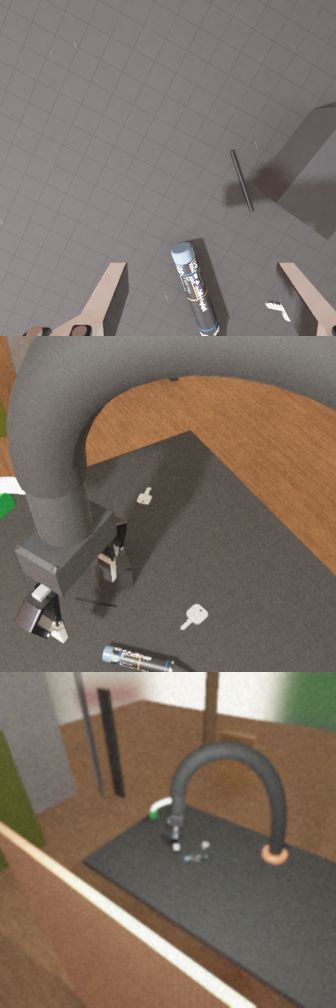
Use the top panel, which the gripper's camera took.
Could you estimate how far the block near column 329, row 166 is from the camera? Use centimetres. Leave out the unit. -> 14.8
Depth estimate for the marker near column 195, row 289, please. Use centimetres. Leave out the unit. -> 20.2
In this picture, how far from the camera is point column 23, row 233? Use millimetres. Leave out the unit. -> 219
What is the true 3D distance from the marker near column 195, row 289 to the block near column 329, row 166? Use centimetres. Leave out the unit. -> 14.0
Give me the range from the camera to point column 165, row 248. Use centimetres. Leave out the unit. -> 21.6
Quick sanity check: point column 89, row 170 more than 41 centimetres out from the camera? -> No
